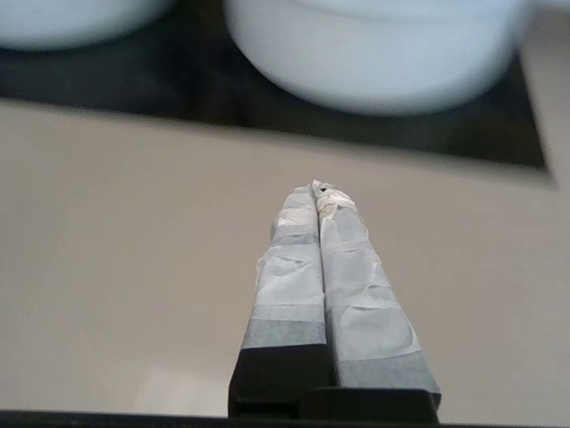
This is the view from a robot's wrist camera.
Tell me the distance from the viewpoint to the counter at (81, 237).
It's about 0.318 m away.

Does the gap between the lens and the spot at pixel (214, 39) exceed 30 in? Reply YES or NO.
NO

